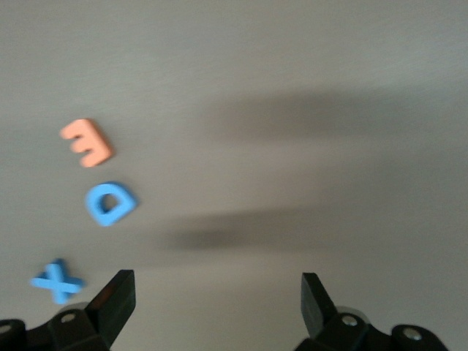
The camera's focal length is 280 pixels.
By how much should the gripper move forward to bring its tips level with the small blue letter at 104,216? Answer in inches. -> About 2.0 in along the axis.
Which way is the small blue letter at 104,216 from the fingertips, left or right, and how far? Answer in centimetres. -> Maybe 8.9 cm to the left.
